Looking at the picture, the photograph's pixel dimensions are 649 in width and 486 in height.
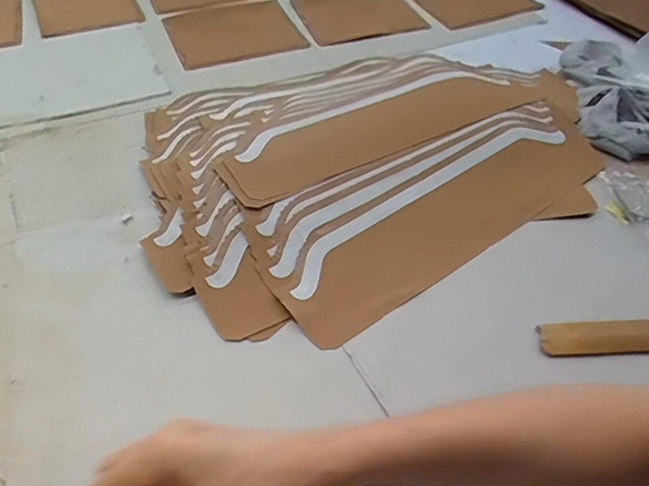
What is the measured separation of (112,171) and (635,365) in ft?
1.769

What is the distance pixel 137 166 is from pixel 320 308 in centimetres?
27.4

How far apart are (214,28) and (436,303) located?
0.574 metres

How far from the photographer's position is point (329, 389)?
0.418 m

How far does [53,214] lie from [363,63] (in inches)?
17.03

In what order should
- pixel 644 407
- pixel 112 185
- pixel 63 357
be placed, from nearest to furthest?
pixel 644 407, pixel 63 357, pixel 112 185

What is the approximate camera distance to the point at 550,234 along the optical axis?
52.8 centimetres

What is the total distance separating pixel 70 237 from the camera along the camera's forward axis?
0.510m

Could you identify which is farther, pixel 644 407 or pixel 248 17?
pixel 248 17

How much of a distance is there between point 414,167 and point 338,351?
9.12 inches

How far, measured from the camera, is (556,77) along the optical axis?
69.7cm

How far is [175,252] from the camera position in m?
0.485

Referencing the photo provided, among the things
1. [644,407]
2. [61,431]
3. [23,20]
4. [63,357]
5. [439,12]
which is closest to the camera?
[644,407]

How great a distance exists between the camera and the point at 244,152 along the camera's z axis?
560 mm

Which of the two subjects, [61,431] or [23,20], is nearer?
[61,431]

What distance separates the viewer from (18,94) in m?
0.656

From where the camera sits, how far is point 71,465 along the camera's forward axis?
0.369 meters

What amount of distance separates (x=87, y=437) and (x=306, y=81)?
1.684 ft

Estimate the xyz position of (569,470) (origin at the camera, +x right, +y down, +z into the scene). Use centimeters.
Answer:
(13.7, 12.8, 29.8)

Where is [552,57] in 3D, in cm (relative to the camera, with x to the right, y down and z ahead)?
(33.2, -27.0, 77.7)

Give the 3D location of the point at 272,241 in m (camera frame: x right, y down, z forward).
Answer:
(-0.049, -0.001, 0.496)

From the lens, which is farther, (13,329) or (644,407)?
(13,329)

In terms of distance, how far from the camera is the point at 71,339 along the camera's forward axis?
438mm
